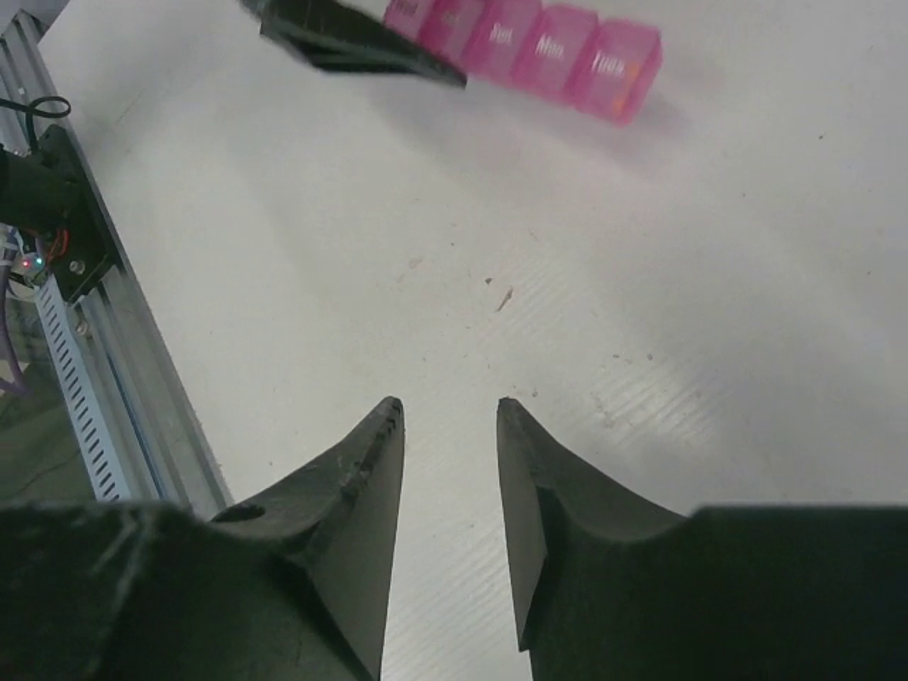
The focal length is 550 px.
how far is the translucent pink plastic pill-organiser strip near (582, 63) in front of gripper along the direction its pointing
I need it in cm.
16.3
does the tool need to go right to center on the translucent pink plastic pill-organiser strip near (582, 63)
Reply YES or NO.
YES
